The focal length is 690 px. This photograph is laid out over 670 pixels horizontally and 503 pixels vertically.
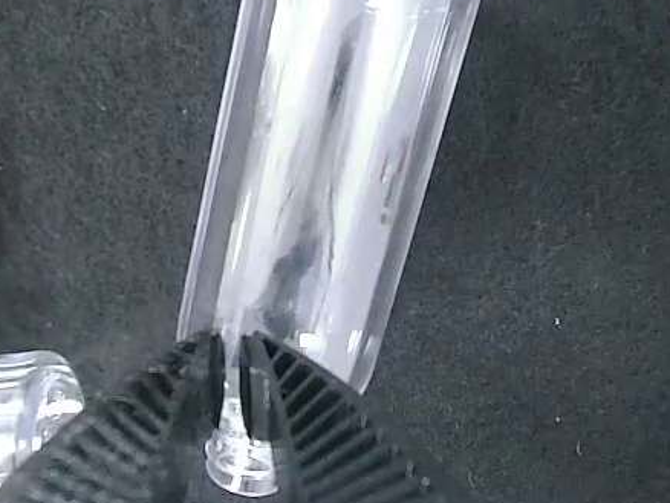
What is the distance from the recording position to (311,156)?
13.6 centimetres

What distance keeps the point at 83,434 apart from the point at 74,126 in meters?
0.08

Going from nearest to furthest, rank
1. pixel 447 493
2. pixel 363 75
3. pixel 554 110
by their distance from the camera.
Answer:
1. pixel 447 493
2. pixel 363 75
3. pixel 554 110

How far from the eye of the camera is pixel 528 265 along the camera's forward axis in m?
0.17

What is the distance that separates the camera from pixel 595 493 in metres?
0.18

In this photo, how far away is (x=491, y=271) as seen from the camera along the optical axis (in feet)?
0.54

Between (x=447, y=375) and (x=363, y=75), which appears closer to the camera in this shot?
(x=363, y=75)

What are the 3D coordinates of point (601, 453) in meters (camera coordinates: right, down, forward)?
(0.065, 0.050, 0.176)

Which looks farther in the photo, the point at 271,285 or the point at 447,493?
the point at 271,285

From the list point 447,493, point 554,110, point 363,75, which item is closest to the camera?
point 447,493

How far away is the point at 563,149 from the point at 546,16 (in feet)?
0.09

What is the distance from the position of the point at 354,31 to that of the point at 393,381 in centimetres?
8.4

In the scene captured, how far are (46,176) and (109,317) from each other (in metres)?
0.04

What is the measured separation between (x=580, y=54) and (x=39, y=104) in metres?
0.12

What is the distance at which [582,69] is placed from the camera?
0.15 m

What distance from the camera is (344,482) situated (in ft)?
0.31

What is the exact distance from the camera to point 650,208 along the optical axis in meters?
0.16

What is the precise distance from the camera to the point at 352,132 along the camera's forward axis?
136 millimetres

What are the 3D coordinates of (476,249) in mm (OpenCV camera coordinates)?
(33, 0, 164)

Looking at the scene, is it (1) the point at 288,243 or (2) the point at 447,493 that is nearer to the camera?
(2) the point at 447,493

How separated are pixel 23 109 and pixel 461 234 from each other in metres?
0.10

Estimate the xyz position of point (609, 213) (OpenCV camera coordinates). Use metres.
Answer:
(0.061, -0.009, 0.163)

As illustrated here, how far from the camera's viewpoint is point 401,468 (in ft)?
0.32
